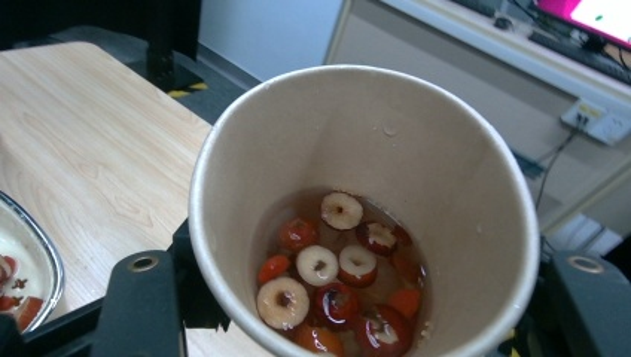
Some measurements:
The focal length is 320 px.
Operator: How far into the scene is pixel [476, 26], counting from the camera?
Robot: I'd say 111.3 centimetres.
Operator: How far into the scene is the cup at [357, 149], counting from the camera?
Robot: I'd say 12.7 centimetres.
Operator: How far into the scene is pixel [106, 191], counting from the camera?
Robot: I'd say 37.7 centimetres.
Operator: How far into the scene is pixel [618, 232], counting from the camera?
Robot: I'd say 116.9 centimetres.
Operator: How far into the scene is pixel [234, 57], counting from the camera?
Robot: I'd say 177.6 centimetres.
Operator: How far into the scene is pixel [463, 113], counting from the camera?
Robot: I'd say 8.9 centimetres.
